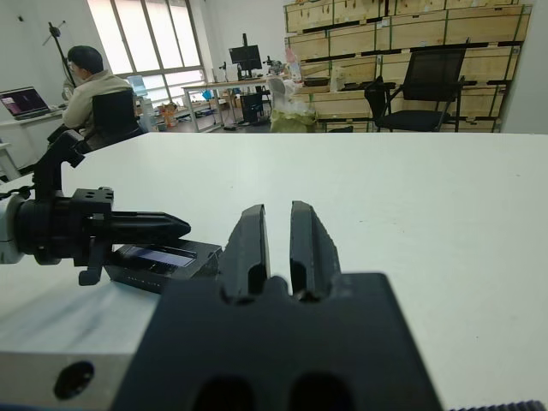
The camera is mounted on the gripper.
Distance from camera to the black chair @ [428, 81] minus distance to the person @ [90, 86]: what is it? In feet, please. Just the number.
1.0
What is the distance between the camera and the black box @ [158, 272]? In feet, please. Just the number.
0.8
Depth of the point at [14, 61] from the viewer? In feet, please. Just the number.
8.1
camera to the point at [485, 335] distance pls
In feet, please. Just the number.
0.6
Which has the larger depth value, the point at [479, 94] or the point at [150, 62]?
point at [150, 62]
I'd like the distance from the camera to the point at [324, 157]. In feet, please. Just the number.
1.8
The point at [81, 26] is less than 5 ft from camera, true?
no
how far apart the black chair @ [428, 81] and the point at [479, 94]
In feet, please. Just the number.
1.6
